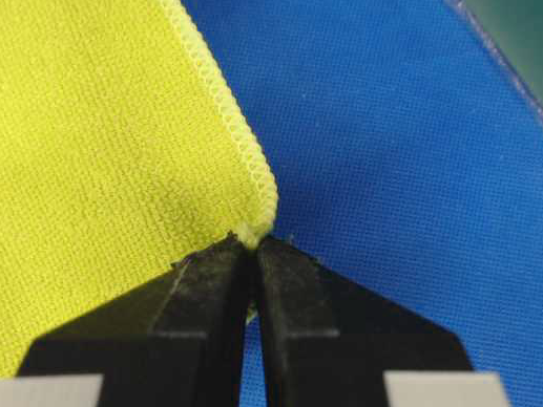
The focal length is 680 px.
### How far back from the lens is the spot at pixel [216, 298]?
104 mm

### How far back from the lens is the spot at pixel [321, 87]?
225 mm

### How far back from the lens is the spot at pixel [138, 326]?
89 mm

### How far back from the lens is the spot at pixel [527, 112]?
226 mm

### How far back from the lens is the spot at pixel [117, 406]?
76 mm

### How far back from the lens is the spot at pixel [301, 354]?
86 mm

